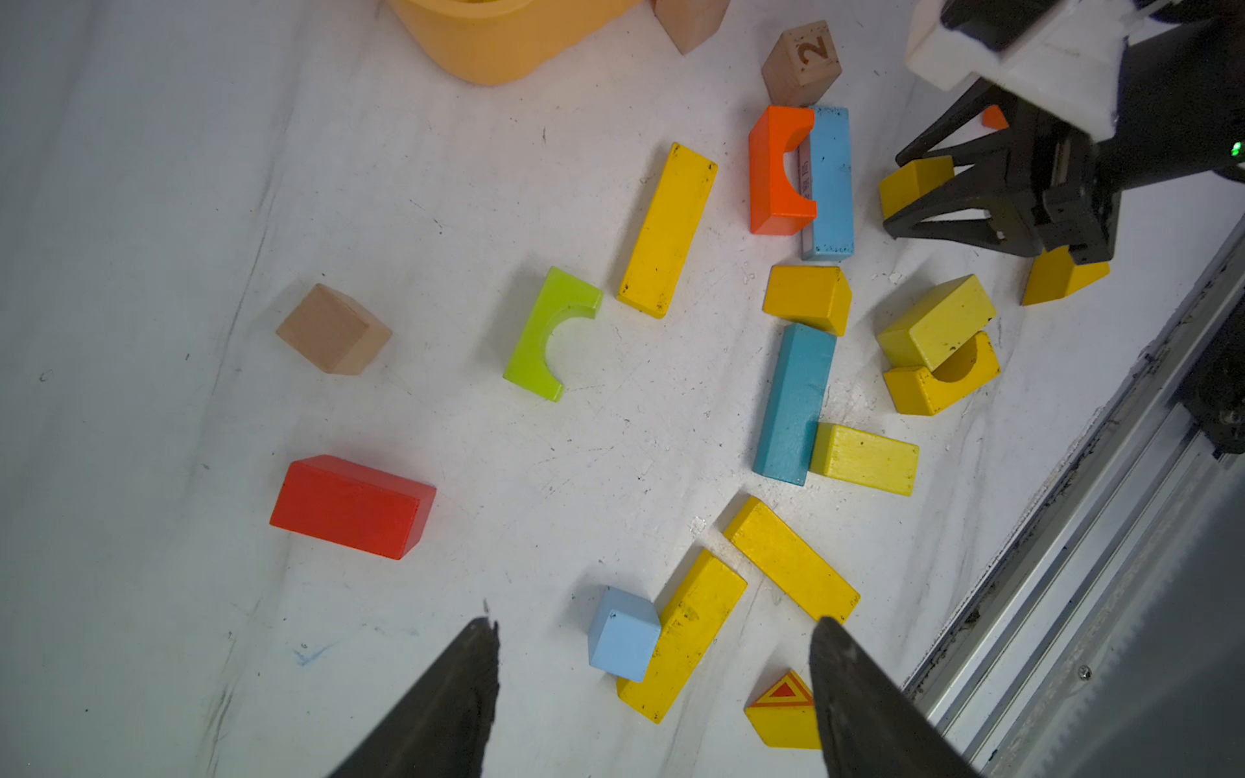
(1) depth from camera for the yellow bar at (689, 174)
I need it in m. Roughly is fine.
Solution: 0.25
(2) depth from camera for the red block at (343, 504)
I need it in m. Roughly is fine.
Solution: 0.21
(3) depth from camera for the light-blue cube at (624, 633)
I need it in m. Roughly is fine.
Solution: 0.23
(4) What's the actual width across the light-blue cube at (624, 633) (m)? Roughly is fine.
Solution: 0.04
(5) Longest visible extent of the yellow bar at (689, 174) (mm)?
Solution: 92
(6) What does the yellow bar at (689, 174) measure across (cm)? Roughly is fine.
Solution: 3
